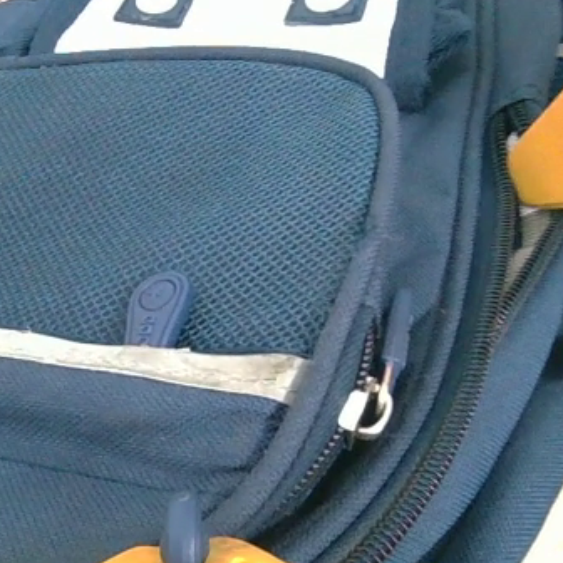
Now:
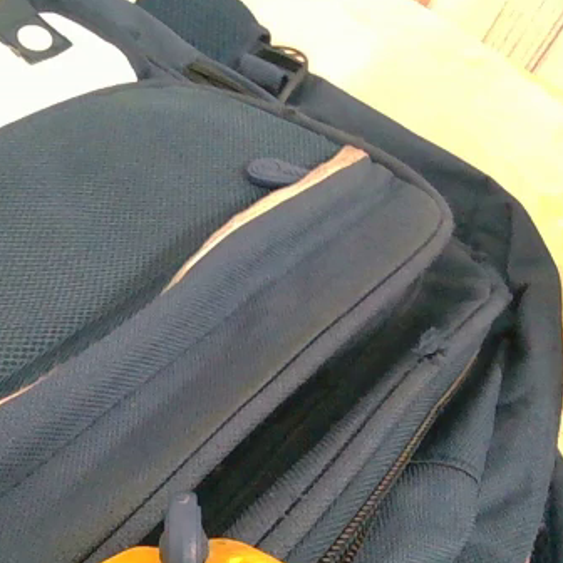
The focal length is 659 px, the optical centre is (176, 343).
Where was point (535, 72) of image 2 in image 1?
out of view
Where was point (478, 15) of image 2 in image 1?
out of view
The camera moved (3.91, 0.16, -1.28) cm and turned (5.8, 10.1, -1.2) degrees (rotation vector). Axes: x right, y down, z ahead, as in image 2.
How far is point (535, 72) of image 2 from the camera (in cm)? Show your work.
In image 1: out of view, so can't triangulate
Estimated depth ≈ 48.9 cm
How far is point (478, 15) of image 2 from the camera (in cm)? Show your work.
In image 1: out of view, so can't triangulate
Estimated depth ≈ 49.7 cm
